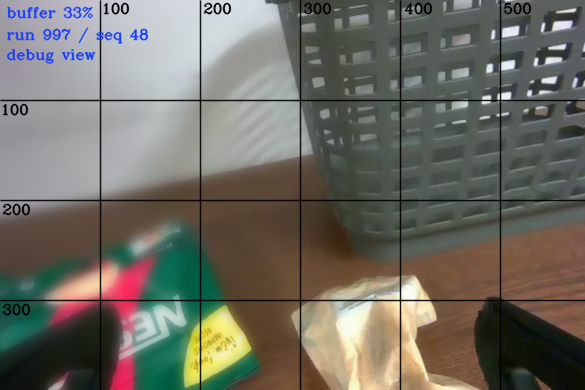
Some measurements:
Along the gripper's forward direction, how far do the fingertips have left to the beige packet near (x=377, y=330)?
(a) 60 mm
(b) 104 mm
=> (b)
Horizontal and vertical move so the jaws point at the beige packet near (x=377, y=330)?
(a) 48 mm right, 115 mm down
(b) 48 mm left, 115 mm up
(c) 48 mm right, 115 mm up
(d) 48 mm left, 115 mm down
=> (a)
